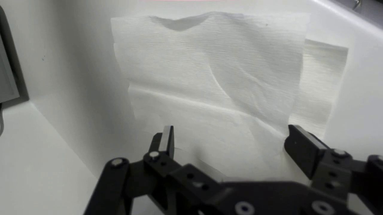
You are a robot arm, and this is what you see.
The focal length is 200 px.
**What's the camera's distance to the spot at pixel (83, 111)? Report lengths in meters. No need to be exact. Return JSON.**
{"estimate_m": 0.42}

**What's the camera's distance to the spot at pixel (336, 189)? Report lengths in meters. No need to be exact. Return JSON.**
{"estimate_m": 0.08}

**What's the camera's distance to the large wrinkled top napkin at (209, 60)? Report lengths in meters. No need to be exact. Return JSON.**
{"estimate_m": 0.19}

